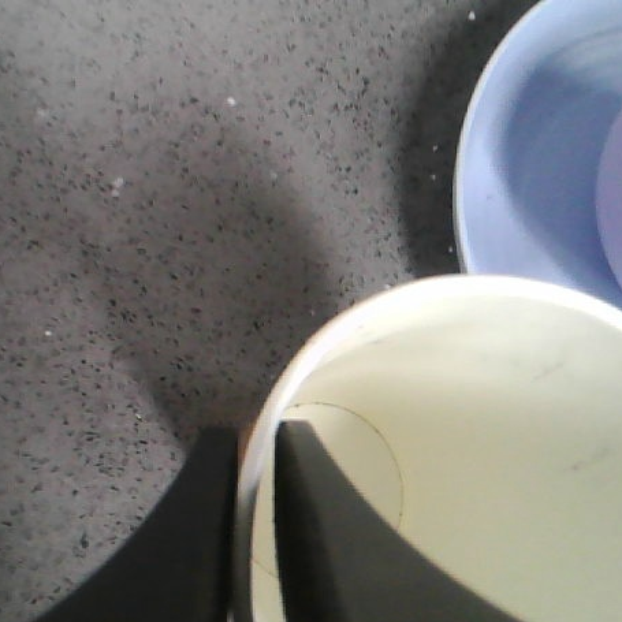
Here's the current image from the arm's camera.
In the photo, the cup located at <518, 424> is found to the right of the gripper.
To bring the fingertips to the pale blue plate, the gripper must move 12.0 centimeters to the right, 5.3 centimeters up and 17.2 centimeters forward.
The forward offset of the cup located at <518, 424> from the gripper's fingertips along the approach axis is 2.8 centimeters.
